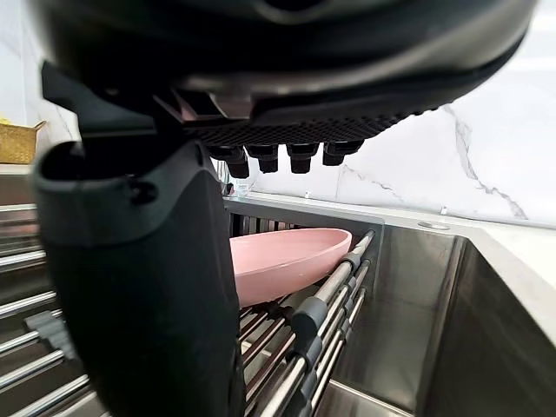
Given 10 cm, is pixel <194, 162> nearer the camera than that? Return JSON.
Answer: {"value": true}
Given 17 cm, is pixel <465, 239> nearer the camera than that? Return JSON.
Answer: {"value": false}
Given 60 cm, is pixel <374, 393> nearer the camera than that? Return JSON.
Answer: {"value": true}
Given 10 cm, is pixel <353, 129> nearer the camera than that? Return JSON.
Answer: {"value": true}
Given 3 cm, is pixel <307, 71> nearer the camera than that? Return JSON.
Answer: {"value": false}
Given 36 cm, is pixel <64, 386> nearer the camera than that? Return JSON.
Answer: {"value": true}
